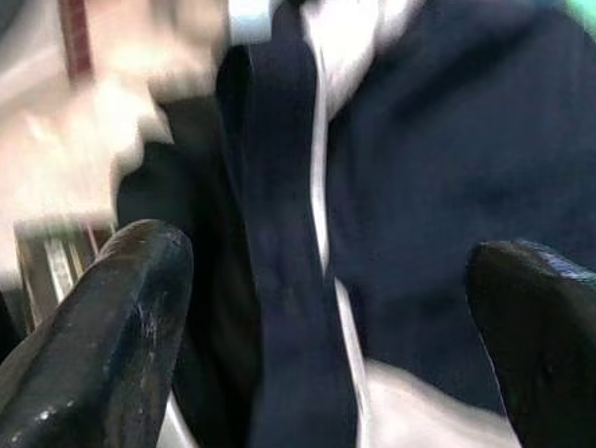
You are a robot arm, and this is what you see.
<question>Any idea how far the surface at (151, 283) is from the surface at (376, 182), in mm? Leave out the unit.</question>
<answer>221</answer>
<question>How far is the surface at (401, 225) away from the surface at (311, 22), in mm? Leave out the unit.</question>
<answer>116</answer>
<question>What's the z-distance of the surface at (401, 225) from the camera, in mm? Leave out the unit.</question>
<answer>276</answer>
<question>Would the surface at (151, 283) be farther from the viewpoint than the surface at (311, 22)?</question>
<answer>no</answer>
<question>Which one is closer up, the surface at (281, 27) or the surface at (81, 361)?</question>
<answer>surface at (81, 361)</answer>
<question>Estimate the true distance between the surface at (81, 361) and the surface at (281, 27). Answer in mm. Leave out the unit.</question>
<answer>232</answer>
<question>For this image, determine the depth of the surface at (224, 390). Answer in mm. Leave out the unit.</question>
<answer>259</answer>
